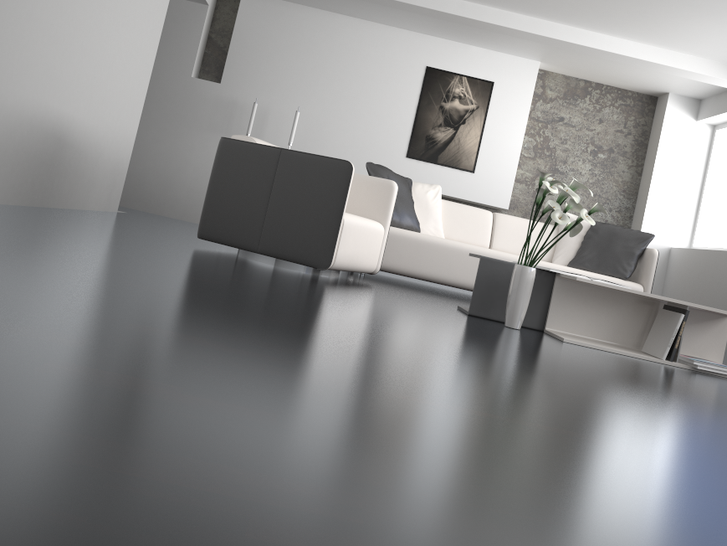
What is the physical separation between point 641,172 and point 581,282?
483 centimetres

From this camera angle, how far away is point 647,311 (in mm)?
3859

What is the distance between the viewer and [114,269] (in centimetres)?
242

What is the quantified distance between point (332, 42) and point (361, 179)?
11.3 ft

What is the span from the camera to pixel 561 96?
8.00 m

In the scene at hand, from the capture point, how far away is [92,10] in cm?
462

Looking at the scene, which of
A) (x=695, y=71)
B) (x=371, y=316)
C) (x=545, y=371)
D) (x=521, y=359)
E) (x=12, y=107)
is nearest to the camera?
(x=545, y=371)

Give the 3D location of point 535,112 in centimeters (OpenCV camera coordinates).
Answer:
(190, -177, 799)

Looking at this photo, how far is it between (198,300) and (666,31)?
5281 mm

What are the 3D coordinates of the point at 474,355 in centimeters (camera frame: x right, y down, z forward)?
(35, 25, 233)

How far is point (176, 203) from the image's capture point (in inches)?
302

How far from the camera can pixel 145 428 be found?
37.2 inches

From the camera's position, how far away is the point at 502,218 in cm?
600

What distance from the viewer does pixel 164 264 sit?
2933 mm

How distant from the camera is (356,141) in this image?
768 cm

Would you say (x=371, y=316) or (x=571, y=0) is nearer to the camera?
(x=371, y=316)

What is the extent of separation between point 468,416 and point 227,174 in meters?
3.10

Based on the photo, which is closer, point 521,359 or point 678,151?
point 521,359

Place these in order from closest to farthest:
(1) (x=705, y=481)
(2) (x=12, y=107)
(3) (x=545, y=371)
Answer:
(1) (x=705, y=481)
(3) (x=545, y=371)
(2) (x=12, y=107)

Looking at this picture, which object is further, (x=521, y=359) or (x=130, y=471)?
(x=521, y=359)

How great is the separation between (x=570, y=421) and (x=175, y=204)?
658cm

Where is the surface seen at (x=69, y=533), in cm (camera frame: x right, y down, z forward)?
(-24, 21, 64)

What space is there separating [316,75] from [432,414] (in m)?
6.69
